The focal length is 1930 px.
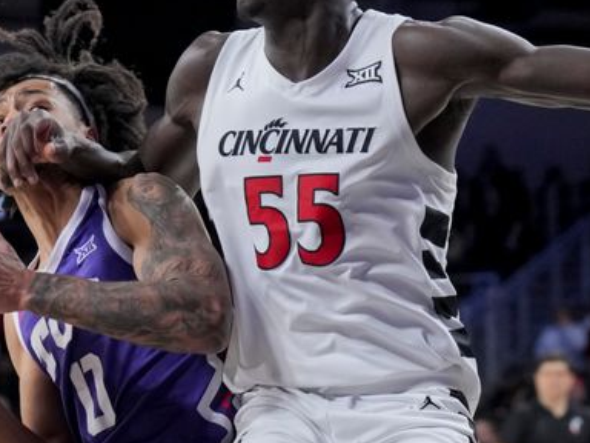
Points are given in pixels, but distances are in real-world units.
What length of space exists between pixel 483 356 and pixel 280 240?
16.9m

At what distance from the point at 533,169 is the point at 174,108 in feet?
77.2

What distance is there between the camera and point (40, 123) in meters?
4.76

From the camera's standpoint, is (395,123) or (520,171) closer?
(395,123)

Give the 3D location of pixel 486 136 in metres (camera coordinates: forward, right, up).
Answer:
(28.18, 2.80, 1.25)

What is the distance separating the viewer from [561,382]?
11.2 m

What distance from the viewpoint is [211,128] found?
186 inches

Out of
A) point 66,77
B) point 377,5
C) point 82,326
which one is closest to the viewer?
point 82,326

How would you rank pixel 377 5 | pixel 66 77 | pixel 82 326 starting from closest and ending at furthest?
pixel 82 326 < pixel 66 77 < pixel 377 5

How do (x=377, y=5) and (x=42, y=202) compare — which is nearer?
(x=42, y=202)

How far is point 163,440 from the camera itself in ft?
16.0

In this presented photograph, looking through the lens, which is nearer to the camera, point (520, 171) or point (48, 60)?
point (48, 60)

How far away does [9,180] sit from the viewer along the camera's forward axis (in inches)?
194

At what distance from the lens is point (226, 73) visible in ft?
15.8

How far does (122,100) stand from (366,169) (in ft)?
3.58

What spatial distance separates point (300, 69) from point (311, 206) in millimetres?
381

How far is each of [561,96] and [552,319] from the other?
58.9ft

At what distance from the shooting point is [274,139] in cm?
460

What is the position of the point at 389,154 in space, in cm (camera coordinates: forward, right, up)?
(454, 22, 16)

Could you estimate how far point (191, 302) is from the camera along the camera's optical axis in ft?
14.5

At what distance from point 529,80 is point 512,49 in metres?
0.09

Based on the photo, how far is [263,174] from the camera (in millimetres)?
4582

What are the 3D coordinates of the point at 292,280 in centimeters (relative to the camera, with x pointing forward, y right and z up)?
(452, -1, -14)
